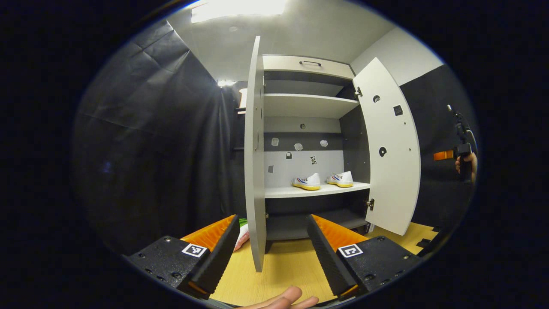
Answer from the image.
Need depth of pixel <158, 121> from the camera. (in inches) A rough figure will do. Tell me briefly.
Somewhere near 17 in.
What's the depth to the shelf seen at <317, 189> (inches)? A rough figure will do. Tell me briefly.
It's 20 in away.
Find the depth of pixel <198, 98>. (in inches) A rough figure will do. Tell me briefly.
Roughly 31 in from the viewpoint.
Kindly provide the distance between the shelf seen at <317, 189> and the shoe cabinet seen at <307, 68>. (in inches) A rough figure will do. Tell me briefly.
I'd say 24 in.
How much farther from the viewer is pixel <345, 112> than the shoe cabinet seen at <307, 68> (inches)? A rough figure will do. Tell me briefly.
It's 5 in farther away.
